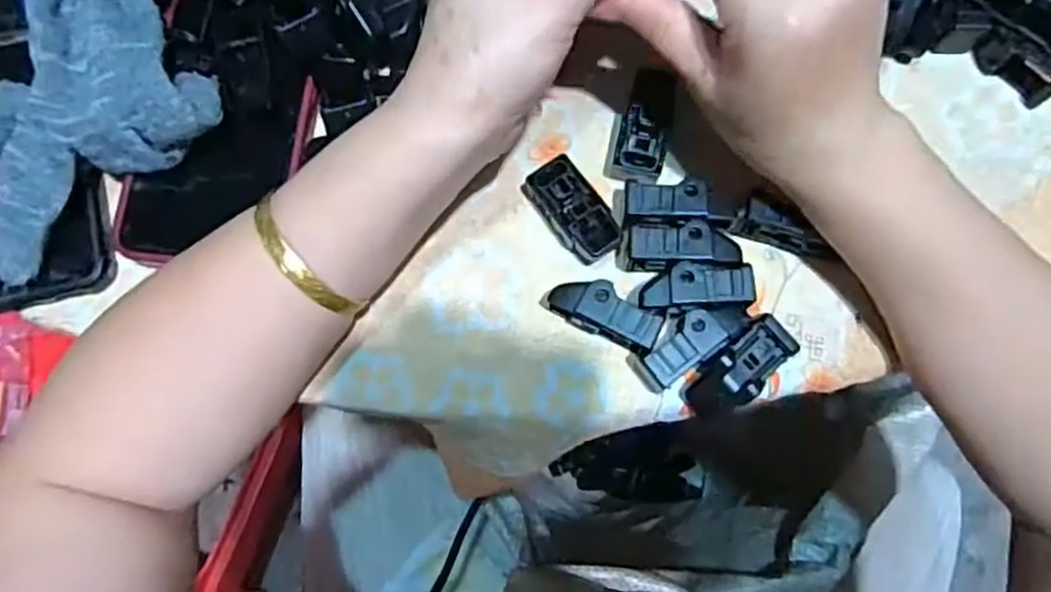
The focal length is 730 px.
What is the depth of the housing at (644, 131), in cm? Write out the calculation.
Edge pixels: (656, 68), (630, 179)
Physical span ≈ 5.2 cm
Apparent span = √((656 - 630)² + (179 - 68)²) = 114 px
Depth = focal length × physical span / apparent span = 730 × 5.2 / 114 = 33.3 cm
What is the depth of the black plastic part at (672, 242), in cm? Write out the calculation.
Edge pixels: (617, 255), (739, 246)
Physical span ≈ 5.3 cm
Apparent span = √((739 - 617)² + (255 - 246)²) = 122 px
Depth = focal length × physical span / apparent span = 730 × 5.3 / 122 = 31.7 cm
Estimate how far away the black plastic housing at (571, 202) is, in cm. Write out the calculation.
Edge pixels: (540, 166), (607, 253)
Physical span ≈ 4.9 cm
Apparent span = √((607 - 540)² + (253 - 166)²) = 110 px
Depth = focal length × physical span / apparent span = 730 × 4.9 / 110 = 32.5 cm
